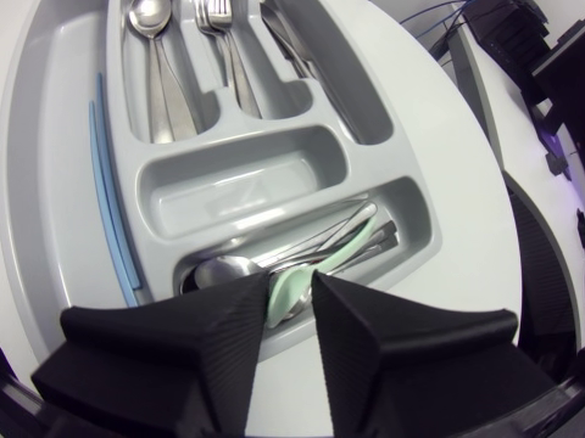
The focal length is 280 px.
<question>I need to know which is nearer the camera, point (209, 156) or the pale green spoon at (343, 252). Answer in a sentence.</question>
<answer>When point (209, 156) and the pale green spoon at (343, 252) are compared by distance to the camera, the closer is point (209, 156).</answer>
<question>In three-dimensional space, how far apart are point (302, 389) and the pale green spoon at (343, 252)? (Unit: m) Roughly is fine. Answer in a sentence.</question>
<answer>Point (302, 389) and the pale green spoon at (343, 252) sit about 0.10 metres from each other.</answer>
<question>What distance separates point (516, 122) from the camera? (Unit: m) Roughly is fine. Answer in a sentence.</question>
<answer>Measured from the camera, point (516, 122) is 0.47 metres away.</answer>
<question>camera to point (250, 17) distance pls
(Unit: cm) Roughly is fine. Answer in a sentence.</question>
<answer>Point (250, 17) sits 21 centimetres from the camera.</answer>
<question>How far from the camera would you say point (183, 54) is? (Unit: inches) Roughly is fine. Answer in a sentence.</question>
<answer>Point (183, 54) lies at roughly 7 inches from the camera.</answer>
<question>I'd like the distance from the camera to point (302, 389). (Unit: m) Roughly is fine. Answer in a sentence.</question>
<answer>The estimated depth of point (302, 389) from the camera is 0.16 metres.</answer>
